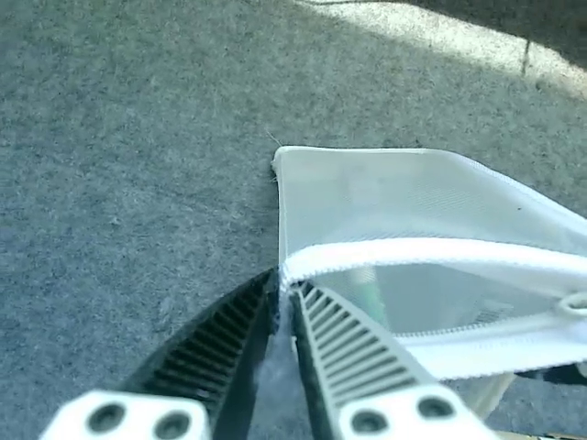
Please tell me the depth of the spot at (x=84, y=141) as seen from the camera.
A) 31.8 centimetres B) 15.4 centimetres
A
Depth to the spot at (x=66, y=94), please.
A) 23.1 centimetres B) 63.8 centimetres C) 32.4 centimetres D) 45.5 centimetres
C
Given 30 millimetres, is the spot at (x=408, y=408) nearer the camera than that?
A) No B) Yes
A
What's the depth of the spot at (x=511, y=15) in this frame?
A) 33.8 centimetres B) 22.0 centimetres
A
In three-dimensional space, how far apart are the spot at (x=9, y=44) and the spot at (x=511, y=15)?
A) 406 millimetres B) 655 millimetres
A
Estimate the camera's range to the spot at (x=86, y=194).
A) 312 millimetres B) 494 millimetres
A
